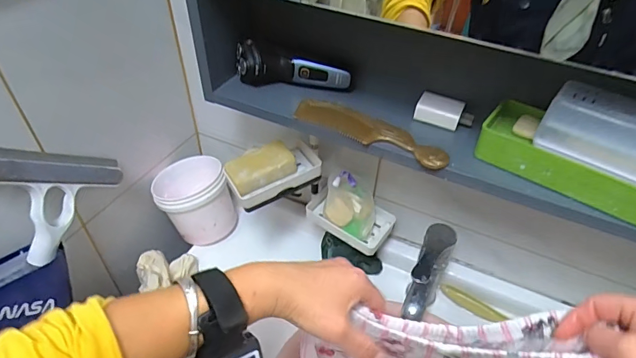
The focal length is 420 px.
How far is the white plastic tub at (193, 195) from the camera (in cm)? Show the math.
Edge pixels: (180, 159), (208, 245)
Physical size ≈ 16.2 cm
Size in the image = √((208 - 180)² + (245 - 159)²) = 90 px
Distance from the camera = focal length × physical size / size in the image = 420 × 16.2 / 90 = 75.6 cm
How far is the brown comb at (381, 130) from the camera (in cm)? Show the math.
Edge pixels: (298, 104), (449, 163)
Physical size ≈ 19.1 cm
Size in the image = √((449 - 298)² + (163 - 104)²) = 162 px
Distance from the camera = focal length × physical size / size in the image = 420 × 19.1 / 162 = 49.5 cm
